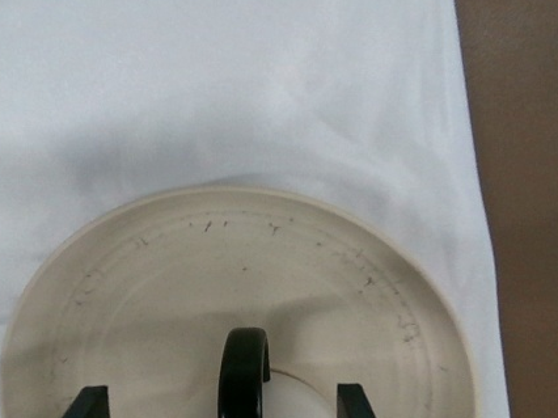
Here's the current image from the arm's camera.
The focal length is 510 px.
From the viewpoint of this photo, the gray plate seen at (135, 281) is 238 mm away.
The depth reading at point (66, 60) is 225 mm.
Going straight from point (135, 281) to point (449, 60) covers 173 mm.
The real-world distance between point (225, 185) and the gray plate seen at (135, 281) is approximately 63 mm.
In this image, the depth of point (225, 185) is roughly 232 mm.
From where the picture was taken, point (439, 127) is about 227 mm away.
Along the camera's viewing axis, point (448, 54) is 221 mm out.
